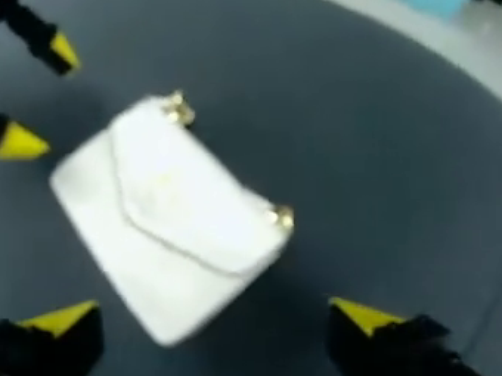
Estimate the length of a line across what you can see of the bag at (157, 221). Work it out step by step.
Physical span ≈ 13.9 cm
Opposite edges: (103, 272), (221, 163)
Span in the image = √((221 - 103)² + (272 - 163)²) = 161 px
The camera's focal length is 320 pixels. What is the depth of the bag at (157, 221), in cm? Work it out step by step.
Depth = focal length × physical span / span in the image = 320 × 13.9 / 161 = 27.6 cm
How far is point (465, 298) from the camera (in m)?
0.225
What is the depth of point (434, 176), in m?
0.273
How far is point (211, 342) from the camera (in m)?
0.268
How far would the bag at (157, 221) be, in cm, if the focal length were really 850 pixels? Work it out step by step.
Depth = focal length × physical span / span in the image = 850 × 13.9 / 161 = 73.4 cm
